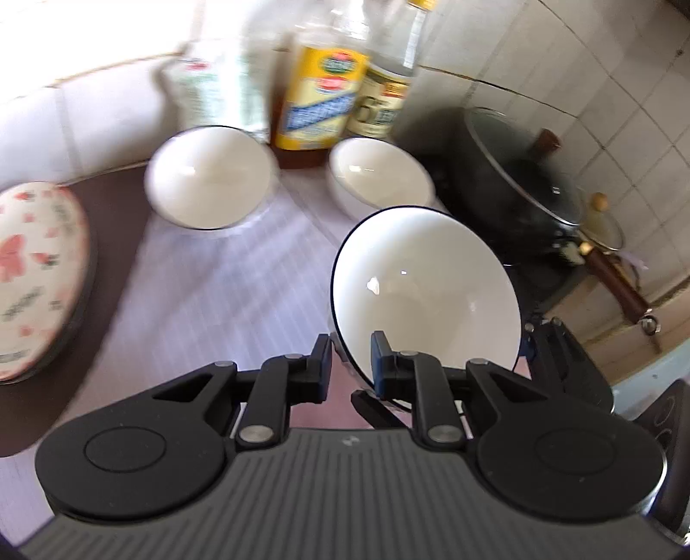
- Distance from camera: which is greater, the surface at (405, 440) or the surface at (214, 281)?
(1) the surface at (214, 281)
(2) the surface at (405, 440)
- 1
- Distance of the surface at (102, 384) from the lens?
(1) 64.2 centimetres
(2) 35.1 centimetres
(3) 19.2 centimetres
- 3
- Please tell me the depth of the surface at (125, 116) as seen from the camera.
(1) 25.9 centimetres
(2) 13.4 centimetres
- 1
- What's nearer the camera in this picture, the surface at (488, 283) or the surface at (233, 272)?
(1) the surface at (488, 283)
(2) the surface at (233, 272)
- 1
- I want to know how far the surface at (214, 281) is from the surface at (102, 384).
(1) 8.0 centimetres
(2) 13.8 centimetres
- 2
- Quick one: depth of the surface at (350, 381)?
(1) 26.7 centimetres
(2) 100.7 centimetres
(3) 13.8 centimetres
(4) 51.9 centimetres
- 1
